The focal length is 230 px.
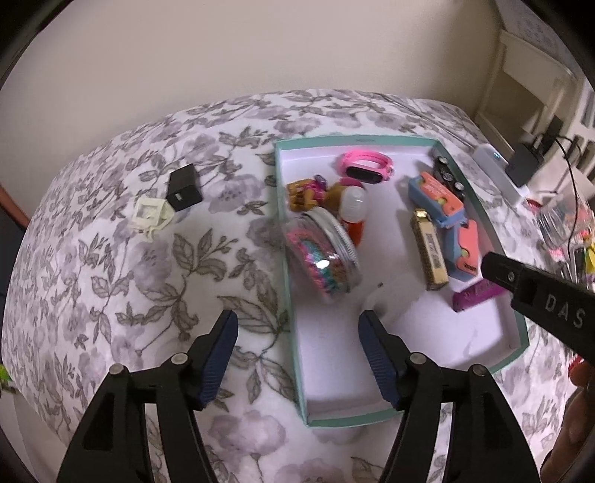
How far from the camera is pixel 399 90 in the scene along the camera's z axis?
38.0cm

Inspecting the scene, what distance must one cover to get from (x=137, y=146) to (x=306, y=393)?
0.526 metres

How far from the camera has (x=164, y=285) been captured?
0.214 meters

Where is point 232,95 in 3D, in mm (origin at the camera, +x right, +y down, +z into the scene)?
(-139, -348, 395)

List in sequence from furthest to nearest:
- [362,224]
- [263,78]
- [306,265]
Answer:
[263,78]
[362,224]
[306,265]

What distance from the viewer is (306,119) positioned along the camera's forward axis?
0.324m

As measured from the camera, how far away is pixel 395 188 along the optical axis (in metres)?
0.247

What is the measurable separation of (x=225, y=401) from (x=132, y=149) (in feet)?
1.610

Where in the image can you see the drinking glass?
(558, 230)

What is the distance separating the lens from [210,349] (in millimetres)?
83

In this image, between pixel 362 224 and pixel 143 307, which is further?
pixel 143 307

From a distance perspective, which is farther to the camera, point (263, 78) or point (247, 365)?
point (263, 78)

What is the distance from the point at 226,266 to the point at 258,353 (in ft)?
0.294

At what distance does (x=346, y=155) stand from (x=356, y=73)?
29.1cm

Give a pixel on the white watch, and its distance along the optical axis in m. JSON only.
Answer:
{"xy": [373, 296], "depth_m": 0.192}

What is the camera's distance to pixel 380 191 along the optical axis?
24.6cm

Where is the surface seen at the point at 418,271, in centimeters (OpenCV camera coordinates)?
(11.9, 1.5, 20.0)

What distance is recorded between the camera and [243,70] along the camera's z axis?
35.1 cm

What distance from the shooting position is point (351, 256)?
138mm
